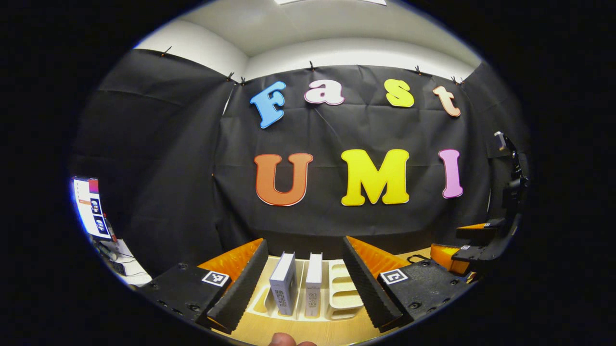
> Compute the depth of the spot at pixel (x=325, y=251) in camera coordinates. Give it in metres. No need to be exact. Tell me briefly.
The spot at pixel (x=325, y=251) sits 0.65 m from the camera.
> Range to the spot at pixel (x=211, y=227) (metres)? No need to be exact. Tell me briefly.
The distance from the camera to the spot at pixel (x=211, y=227) is 0.66 m.
> Say the depth of the spot at pixel (x=430, y=133). Give it in metres. No need to be exact. Tell me briefly.
In this image, the depth of the spot at pixel (x=430, y=133) is roughly 0.56 m.
> How far back from the lens is the spot at pixel (x=365, y=238) (metres)? No need to be exact. Tell me briefly.
From the lens, the spot at pixel (x=365, y=238) is about 0.61 m away.
> I need to know: is the spot at pixel (x=368, y=258) over 0.2 m from the camera? Reply YES or NO.
NO
